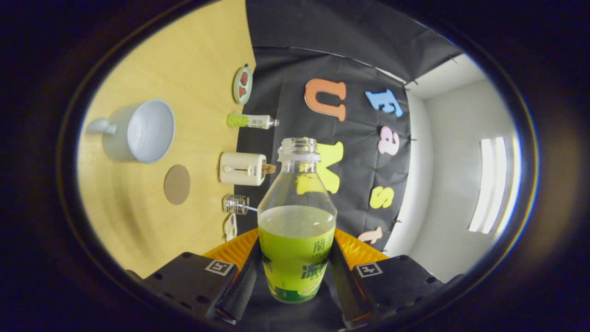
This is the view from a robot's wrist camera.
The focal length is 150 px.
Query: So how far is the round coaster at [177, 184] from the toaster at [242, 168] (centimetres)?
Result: 26.4
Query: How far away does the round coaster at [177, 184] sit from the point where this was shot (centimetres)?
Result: 31.0
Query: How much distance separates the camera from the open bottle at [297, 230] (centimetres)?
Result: 8.7
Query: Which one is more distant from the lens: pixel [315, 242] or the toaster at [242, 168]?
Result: toaster at [242, 168]
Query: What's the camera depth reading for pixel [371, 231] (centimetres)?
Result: 103.2
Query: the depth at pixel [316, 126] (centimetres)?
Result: 86.1
